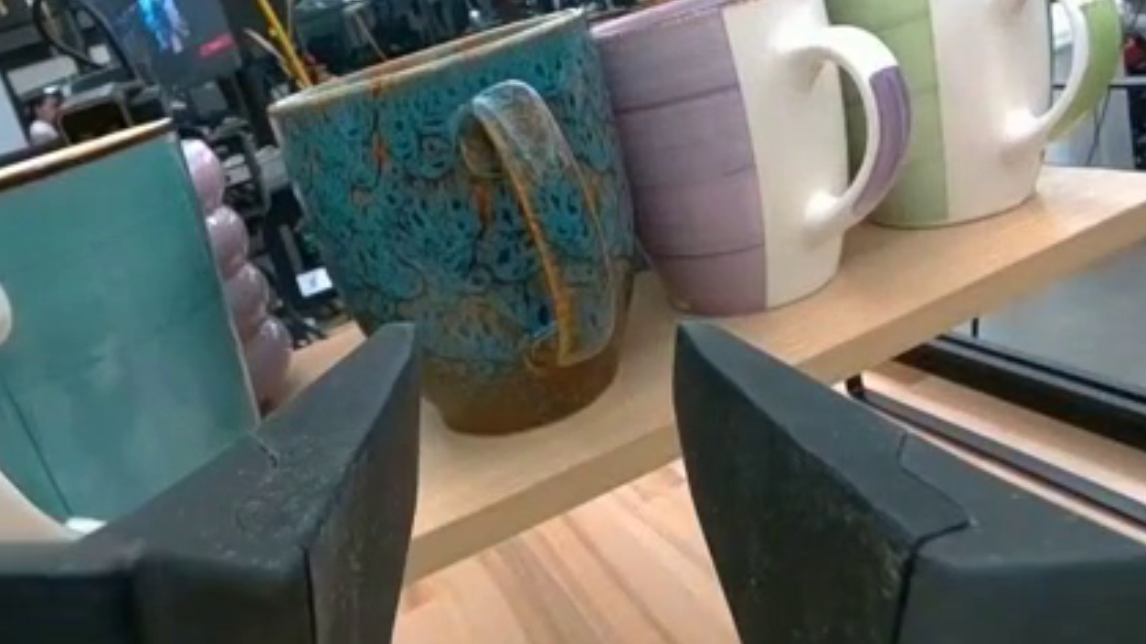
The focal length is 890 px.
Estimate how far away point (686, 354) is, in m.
0.103
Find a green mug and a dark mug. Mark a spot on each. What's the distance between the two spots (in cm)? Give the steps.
Green mug: at (56, 374), depth: about 21.9 cm
Dark mug: at (453, 146), depth: about 22.5 cm
Gap in the image plane: about 11.4 cm
Depth gap = 22.5 - 21.9 = 0.6 cm
Straight-line distance = sqrt(gap in the image plane^2 + depth gap^2) = sqrt(11.4^2 + 0.6^2) = 11.4 cm
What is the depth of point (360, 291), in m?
0.253
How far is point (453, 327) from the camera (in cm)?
24.6
